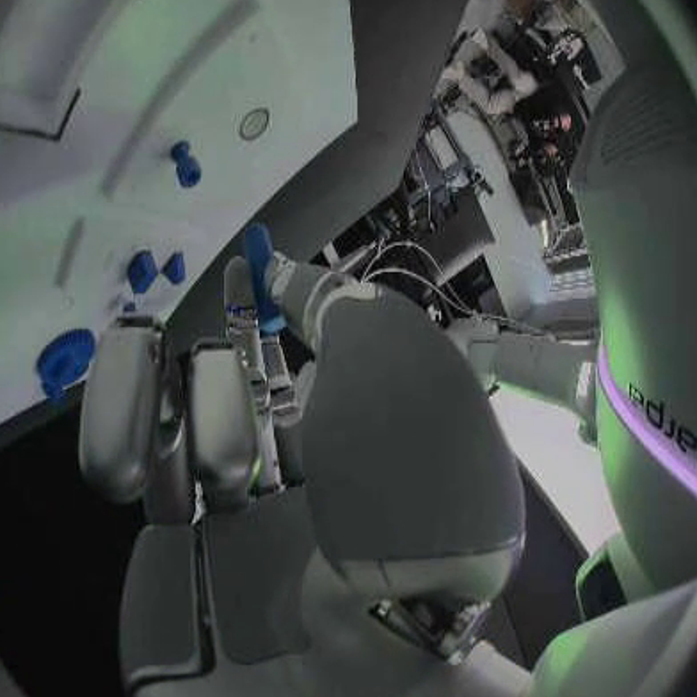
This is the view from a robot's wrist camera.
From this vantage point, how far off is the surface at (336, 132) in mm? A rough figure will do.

around 195 millimetres

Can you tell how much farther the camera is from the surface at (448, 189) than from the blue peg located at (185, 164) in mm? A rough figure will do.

around 1300 millimetres

